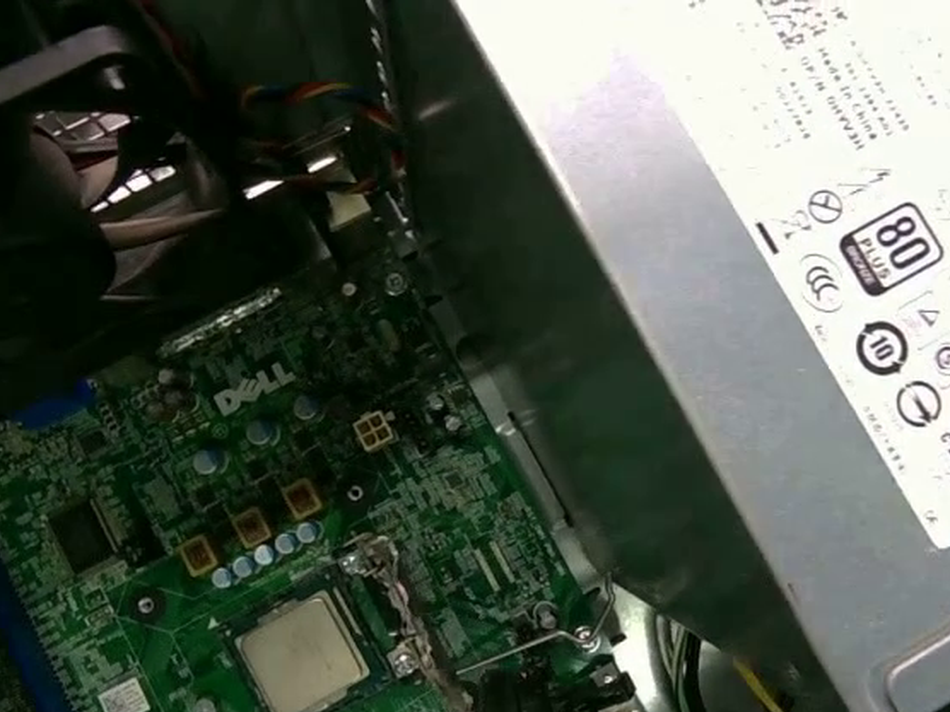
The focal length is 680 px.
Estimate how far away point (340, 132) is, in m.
0.192
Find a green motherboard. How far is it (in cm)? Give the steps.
Position in the image: (262, 550)
Opposite edges: (56, 672), (496, 438)
Apparent size = sqrt((496 - 56)^2 + (672 - 438)^2) = 498 px
Physical size: about 15.9 cm
Distance from the camera = focal length * physical size / apparent size = 680 * 15.9 / 498 = 21.7 cm
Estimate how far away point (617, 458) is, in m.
0.128
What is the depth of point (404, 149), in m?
0.166
